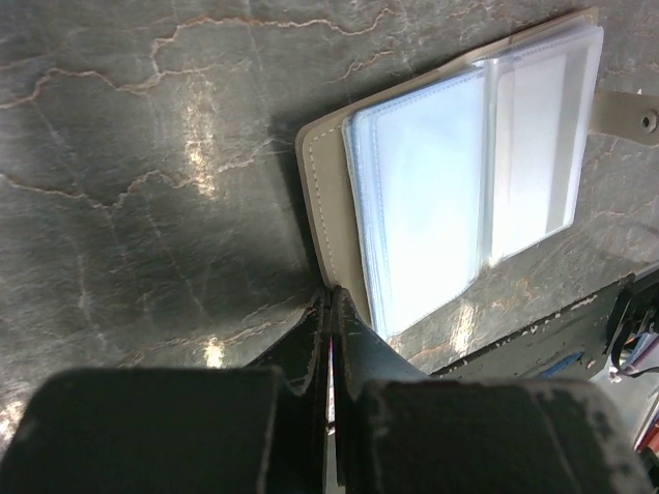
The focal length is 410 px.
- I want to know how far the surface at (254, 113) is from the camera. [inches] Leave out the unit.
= 4.4
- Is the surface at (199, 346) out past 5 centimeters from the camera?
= Yep.
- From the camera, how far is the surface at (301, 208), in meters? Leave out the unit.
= 0.132
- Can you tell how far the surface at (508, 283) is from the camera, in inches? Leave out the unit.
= 9.2
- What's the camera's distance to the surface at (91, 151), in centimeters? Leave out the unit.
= 9.4
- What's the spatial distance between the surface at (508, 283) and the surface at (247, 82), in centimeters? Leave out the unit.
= 19.0
